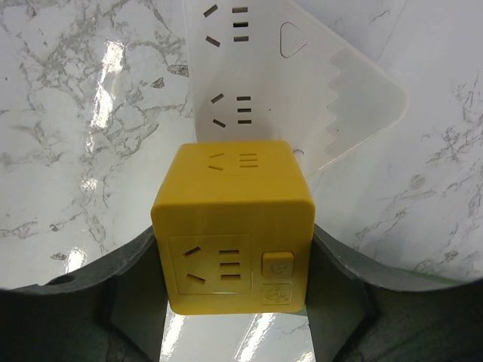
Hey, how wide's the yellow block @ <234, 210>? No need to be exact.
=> 6 centimetres
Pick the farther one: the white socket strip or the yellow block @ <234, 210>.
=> The white socket strip
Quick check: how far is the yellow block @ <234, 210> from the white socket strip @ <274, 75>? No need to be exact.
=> 11 centimetres
